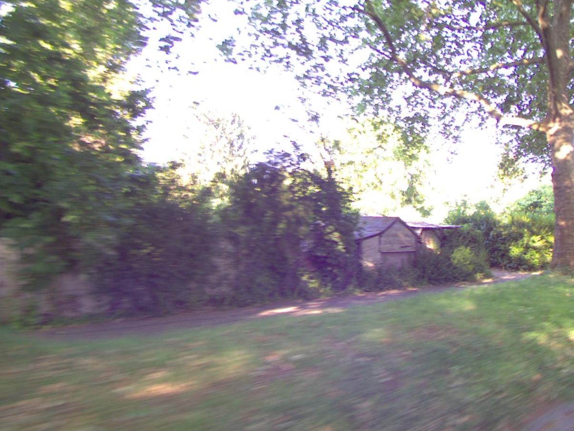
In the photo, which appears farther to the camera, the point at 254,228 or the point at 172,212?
the point at 254,228

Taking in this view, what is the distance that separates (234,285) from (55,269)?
14.4 ft

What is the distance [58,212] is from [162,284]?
263 centimetres

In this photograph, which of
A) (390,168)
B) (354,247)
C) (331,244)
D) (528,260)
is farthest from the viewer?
(390,168)

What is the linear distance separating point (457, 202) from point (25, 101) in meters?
26.0

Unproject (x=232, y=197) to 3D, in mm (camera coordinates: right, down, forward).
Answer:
(-1532, -488, 13428)

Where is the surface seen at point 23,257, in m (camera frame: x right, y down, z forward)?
(-5.12, 0.79, 9.37)

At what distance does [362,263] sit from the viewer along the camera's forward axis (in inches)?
611

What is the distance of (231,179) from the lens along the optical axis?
42.3ft

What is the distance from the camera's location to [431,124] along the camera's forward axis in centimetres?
2246

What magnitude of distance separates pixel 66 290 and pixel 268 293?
16.2 ft

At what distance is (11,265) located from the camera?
930cm

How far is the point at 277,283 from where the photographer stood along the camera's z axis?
522 inches

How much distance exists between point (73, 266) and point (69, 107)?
3342 millimetres

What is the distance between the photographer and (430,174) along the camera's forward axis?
65.0 meters

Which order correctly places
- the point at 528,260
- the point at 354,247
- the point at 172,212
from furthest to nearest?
the point at 528,260 → the point at 354,247 → the point at 172,212

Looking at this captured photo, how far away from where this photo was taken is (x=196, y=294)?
37.6 feet

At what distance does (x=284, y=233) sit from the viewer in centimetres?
1300

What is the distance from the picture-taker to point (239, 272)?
489 inches

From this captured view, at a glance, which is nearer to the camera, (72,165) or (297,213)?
(72,165)

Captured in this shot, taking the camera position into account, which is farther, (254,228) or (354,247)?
(354,247)

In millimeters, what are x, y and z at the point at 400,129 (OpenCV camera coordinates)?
(5249, -3813, 21667)

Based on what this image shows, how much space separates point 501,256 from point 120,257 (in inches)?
758
